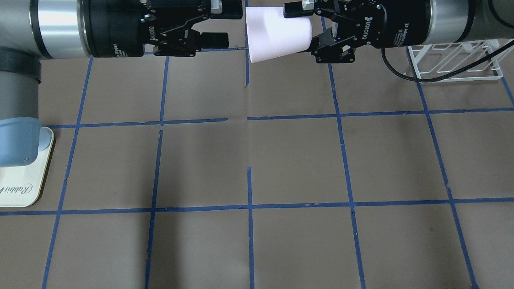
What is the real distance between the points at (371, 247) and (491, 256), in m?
0.26
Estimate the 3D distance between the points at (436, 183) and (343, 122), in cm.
26.7
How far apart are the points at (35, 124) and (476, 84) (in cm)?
104.1
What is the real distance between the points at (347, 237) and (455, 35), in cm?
50.6
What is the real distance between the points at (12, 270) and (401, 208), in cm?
93.3
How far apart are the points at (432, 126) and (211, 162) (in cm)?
59.0
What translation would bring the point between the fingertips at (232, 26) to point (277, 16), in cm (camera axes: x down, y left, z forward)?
-1.5, -5.9, 0.9
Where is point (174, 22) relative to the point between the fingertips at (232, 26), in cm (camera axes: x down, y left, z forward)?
0.9, 6.6, -4.5
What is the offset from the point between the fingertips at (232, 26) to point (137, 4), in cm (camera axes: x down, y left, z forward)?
-0.6, 10.3, -5.9
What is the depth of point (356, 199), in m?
0.78
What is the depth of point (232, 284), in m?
0.72
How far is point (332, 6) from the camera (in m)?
0.41
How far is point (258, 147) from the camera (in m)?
0.85
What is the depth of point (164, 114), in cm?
90.5
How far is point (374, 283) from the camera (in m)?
0.70
